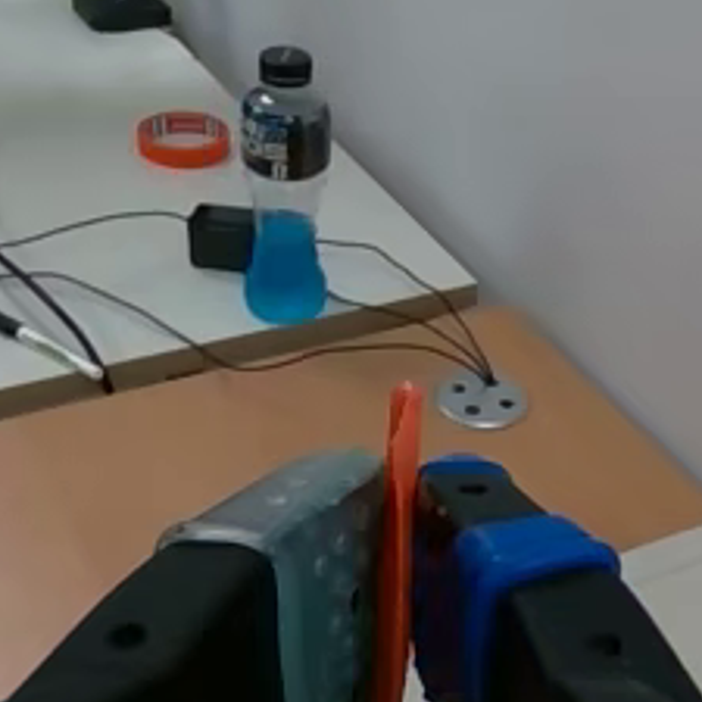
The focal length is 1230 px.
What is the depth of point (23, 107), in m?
1.243
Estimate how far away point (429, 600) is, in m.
0.120
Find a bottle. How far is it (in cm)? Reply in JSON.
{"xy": [285, 120], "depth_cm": 90.6}
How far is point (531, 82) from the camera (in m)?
0.966
